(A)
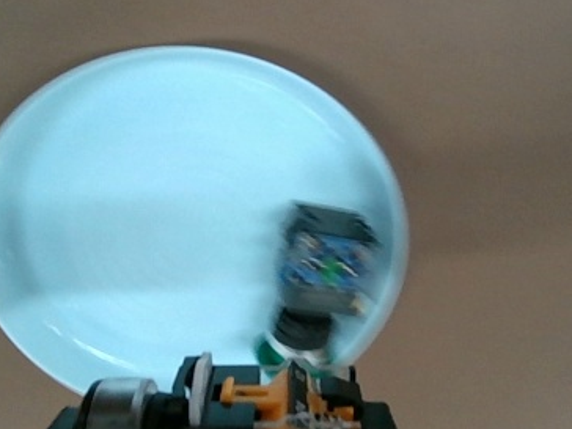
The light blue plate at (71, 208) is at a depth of 0.262 m.
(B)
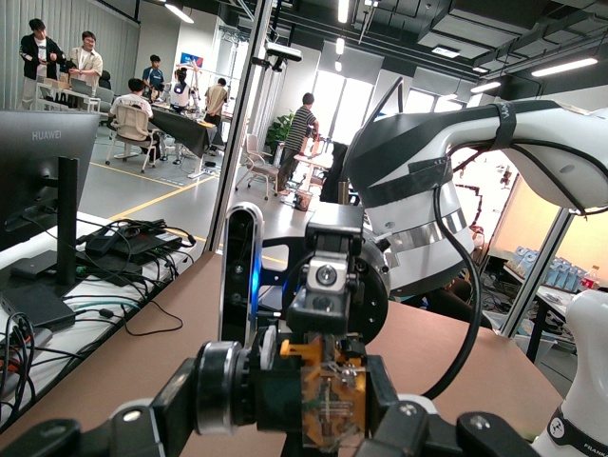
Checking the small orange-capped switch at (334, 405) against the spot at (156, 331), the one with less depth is the small orange-capped switch at (334, 405).
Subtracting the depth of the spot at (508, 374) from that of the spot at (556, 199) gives -0.648 m.
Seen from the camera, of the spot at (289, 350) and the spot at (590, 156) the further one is the spot at (590, 156).
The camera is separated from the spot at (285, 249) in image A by 0.263 m.
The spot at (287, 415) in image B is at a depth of 0.130 m.
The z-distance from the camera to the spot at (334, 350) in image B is 0.141 m.
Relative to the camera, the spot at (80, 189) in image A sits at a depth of 0.258 m.
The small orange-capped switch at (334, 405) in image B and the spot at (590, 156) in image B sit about 0.457 m from each other.
